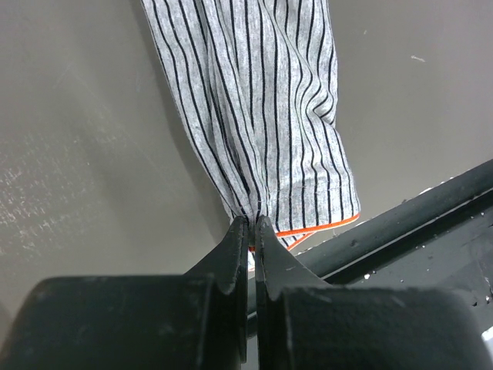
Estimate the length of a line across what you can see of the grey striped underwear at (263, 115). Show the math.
Physical size ≈ 8.4 cm
Edge pixels: (185, 129), (336, 103)
Apparent size = √((336 − 185)² + (129 − 103)²) = 153 px
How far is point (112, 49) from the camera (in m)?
0.141
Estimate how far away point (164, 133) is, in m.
0.156
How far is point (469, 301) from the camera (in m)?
0.250
